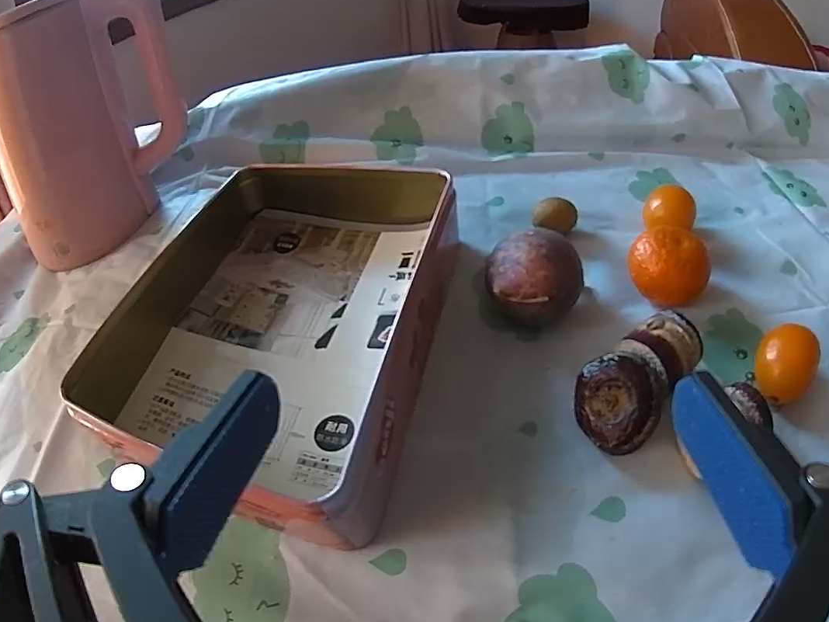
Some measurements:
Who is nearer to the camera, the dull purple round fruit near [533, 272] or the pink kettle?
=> dull purple round fruit
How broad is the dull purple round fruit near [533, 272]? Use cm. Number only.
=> 4.5
